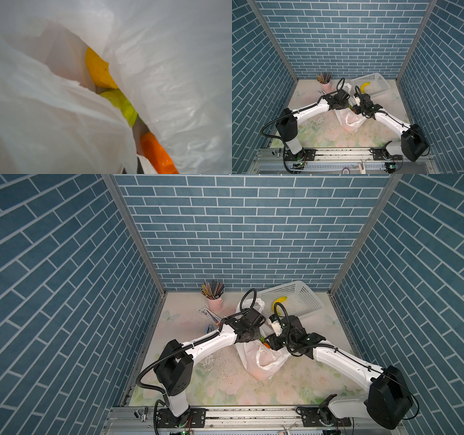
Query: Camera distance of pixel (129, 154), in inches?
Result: 3.5 inches
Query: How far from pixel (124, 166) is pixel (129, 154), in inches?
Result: 0.5 inches
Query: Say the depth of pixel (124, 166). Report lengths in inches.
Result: 3.1 inches
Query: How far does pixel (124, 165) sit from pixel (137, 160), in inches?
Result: 0.4 inches
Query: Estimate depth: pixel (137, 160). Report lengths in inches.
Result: 3.2 inches
